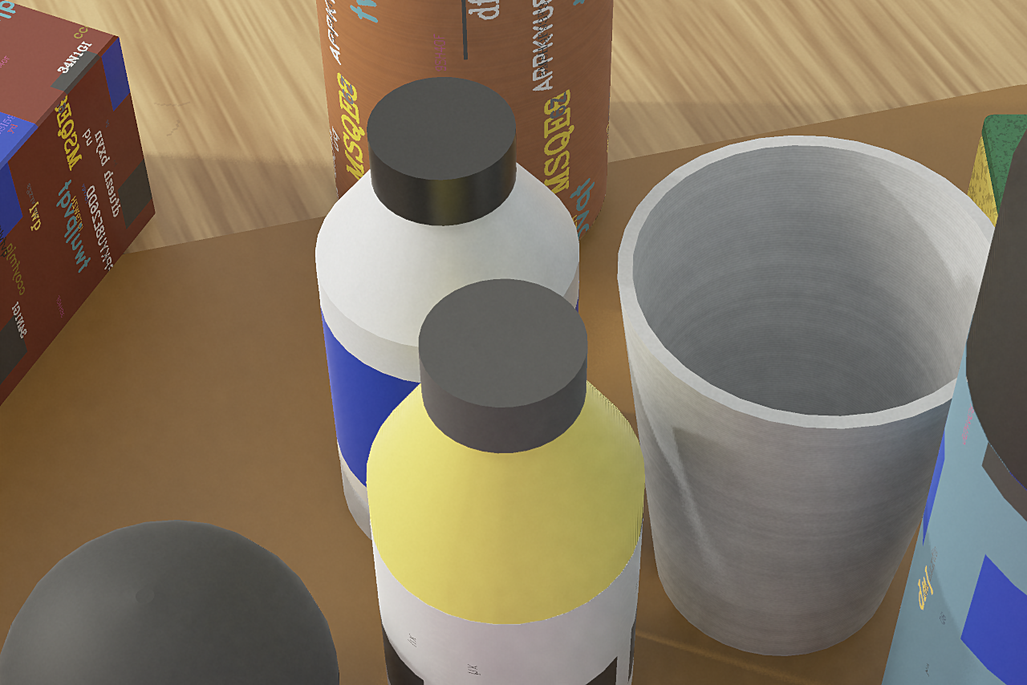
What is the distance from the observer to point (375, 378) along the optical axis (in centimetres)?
42.8

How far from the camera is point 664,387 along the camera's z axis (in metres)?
0.393

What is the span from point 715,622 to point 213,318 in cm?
15.9

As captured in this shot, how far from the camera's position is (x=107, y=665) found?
15.04 inches

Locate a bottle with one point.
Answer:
(506, 503)

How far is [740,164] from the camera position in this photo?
42.6 centimetres

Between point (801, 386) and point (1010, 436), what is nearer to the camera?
point (1010, 436)

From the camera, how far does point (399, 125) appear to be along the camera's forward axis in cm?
40.6

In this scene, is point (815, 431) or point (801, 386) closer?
point (815, 431)

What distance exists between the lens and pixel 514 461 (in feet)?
1.180

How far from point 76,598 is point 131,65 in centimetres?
24.1

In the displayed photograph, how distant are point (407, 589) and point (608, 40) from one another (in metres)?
0.176

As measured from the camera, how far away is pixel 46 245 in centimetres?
50.3

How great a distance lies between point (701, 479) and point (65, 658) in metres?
0.130

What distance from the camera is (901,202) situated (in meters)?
0.426

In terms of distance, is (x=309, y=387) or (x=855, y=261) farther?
(x=309, y=387)

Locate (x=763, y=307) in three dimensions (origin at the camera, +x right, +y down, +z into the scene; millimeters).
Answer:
(56, -8, 456)

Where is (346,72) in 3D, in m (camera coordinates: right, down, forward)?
(-0.041, -0.066, 0.492)
